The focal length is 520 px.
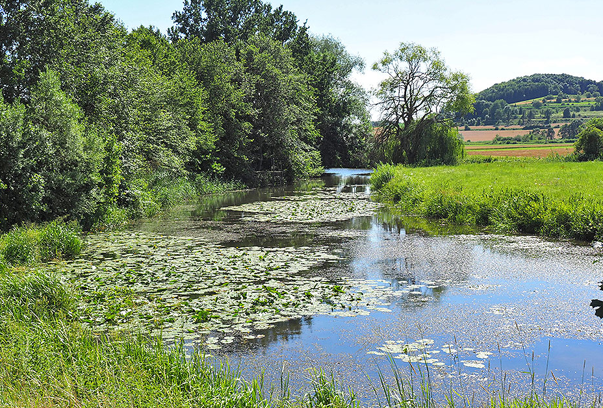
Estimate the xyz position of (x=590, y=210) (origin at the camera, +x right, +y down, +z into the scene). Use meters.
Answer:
(7.37, 0.16, 13.31)

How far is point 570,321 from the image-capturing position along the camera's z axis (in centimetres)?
723

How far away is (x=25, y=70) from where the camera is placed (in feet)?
58.2

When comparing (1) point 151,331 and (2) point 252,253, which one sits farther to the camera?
(2) point 252,253

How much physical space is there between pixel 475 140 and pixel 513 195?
64.8 m

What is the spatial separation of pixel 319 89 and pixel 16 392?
5246cm

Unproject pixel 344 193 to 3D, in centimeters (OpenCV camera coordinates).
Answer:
(235, -55, 2841)

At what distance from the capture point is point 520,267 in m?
10.6

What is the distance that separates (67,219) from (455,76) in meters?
40.5

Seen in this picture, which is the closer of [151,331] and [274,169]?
[151,331]

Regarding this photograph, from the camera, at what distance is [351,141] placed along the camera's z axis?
58.7 meters

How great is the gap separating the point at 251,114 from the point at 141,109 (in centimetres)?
1185

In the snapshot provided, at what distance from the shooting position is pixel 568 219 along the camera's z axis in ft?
45.3

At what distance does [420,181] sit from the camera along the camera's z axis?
80.2 feet

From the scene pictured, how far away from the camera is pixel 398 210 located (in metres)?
21.0

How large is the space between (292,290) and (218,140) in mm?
24370

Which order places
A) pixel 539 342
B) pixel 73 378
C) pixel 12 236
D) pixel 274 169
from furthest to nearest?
1. pixel 274 169
2. pixel 12 236
3. pixel 539 342
4. pixel 73 378

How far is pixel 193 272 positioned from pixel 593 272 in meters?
7.69

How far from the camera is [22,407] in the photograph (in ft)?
13.6

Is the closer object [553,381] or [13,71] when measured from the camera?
[553,381]

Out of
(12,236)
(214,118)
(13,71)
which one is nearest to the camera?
(12,236)

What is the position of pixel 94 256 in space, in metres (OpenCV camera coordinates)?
(-4.72, 1.19, 11.96)

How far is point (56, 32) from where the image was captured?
1819 centimetres
